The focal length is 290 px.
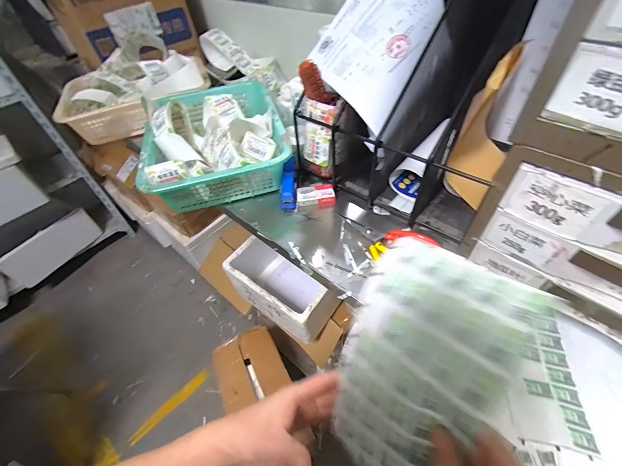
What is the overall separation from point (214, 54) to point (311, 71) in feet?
2.293

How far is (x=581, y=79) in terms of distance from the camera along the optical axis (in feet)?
0.649

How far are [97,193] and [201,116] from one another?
136.8 cm

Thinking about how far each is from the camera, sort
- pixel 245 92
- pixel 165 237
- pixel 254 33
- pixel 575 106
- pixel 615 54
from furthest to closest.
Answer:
pixel 165 237 → pixel 254 33 → pixel 245 92 → pixel 575 106 → pixel 615 54

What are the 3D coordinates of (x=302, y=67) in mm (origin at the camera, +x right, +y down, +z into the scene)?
(-13, -256, 451)

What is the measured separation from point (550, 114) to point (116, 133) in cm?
87.6

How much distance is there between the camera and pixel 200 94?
71.3cm

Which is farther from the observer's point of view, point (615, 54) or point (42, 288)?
point (42, 288)

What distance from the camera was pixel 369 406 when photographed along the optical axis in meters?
0.232

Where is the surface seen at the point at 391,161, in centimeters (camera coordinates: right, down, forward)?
(14.3, -12.6, 51.7)

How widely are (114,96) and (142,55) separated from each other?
0.146 meters

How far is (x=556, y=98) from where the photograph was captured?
21.3 cm

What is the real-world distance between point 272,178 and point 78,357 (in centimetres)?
178.0

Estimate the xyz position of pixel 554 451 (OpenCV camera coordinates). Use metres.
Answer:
(0.230, 0.207, 0.276)

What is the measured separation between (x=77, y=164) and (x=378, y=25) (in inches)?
67.65

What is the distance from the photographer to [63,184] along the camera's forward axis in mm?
1547

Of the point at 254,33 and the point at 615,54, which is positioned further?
the point at 254,33

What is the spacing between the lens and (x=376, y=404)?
22.6 centimetres

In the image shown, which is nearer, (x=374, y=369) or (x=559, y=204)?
(x=374, y=369)

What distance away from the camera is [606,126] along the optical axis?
7.97 inches

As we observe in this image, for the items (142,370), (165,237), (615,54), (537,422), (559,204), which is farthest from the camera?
(165,237)

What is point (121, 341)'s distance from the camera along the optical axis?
5.174 feet

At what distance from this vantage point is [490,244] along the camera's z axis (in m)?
0.326
